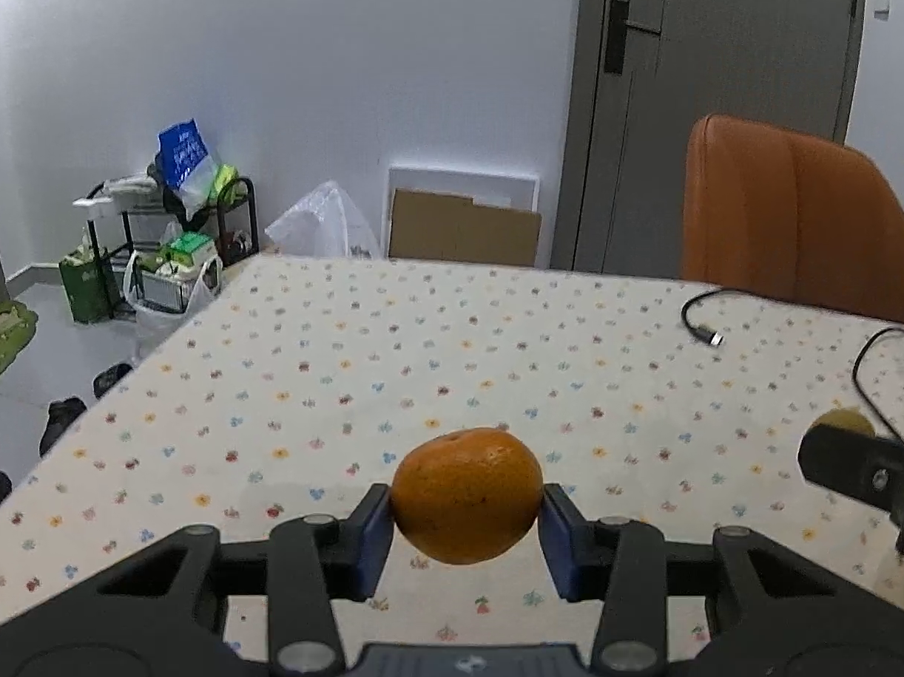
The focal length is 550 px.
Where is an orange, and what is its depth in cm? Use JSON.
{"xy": [464, 497], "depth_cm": 13.2}
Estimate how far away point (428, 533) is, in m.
0.14
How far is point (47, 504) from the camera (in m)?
0.21
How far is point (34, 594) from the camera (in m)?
0.17
